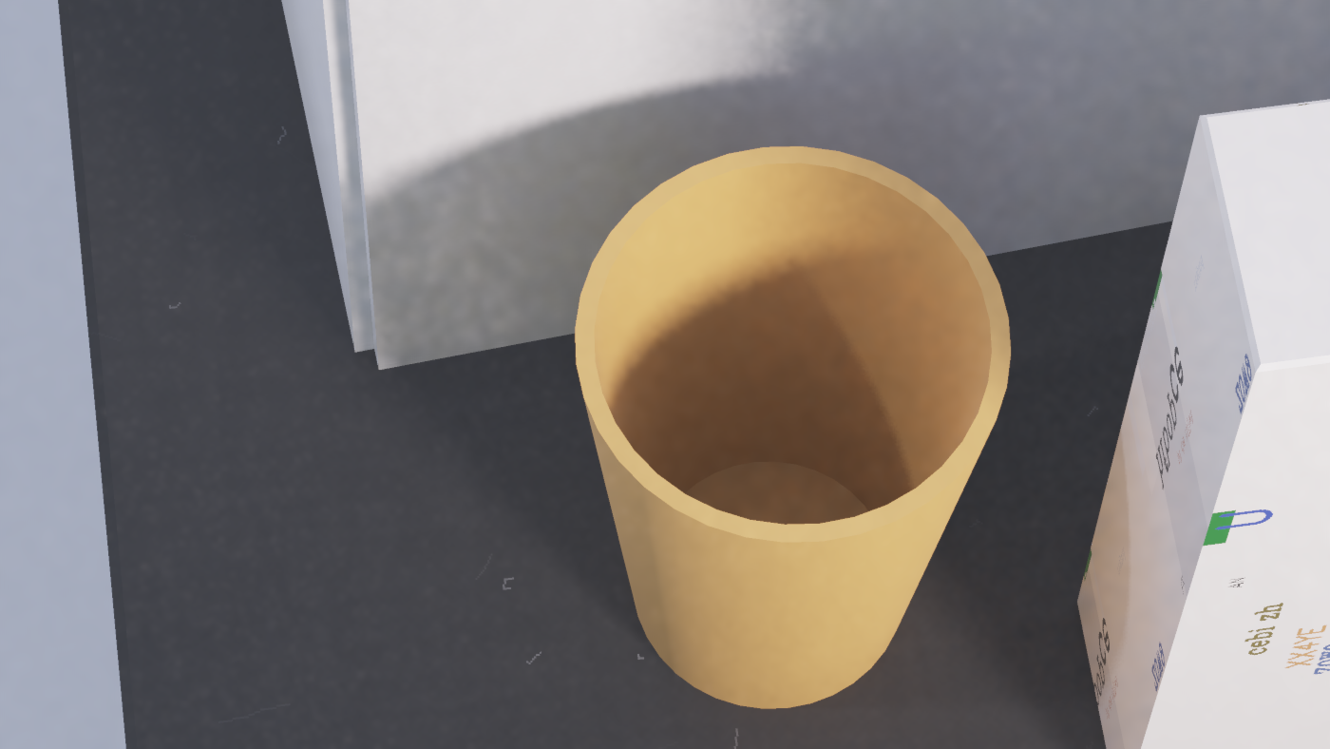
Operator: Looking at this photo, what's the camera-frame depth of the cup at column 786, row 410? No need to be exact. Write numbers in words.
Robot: Eight hundred sixty-three millimetres
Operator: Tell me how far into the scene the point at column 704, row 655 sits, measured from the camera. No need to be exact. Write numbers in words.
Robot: Eight hundred forty-two millimetres
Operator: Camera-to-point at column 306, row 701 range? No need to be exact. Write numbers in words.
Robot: Eight hundred sixty-three millimetres
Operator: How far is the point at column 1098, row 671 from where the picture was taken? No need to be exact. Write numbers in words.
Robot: Eight hundred fifty-nine millimetres
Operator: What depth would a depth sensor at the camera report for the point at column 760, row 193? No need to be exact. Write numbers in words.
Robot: Eight hundred three millimetres
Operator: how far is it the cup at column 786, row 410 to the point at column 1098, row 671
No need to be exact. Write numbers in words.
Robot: Seventy millimetres
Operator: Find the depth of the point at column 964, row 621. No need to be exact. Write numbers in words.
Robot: Eight hundred seventy-two millimetres
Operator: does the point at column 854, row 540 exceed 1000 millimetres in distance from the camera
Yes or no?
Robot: No
